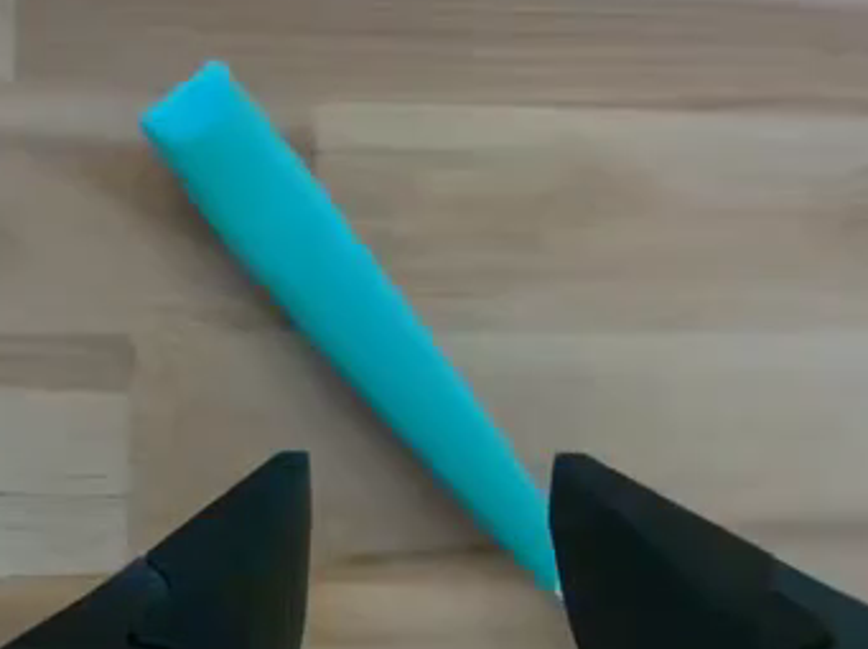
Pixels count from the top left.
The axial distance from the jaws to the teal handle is 0.044 m.
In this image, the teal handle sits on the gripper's left.
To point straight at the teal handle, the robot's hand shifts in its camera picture up.
